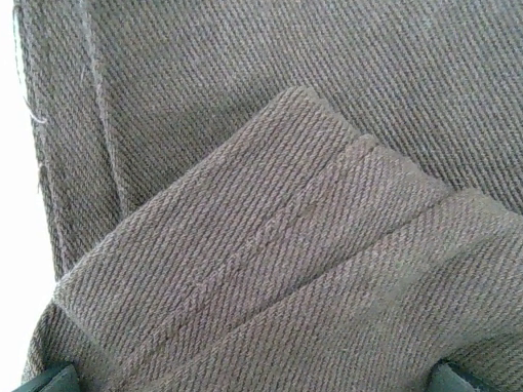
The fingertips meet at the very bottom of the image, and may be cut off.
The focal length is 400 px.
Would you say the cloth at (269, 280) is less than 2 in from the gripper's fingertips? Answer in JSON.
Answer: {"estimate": true}
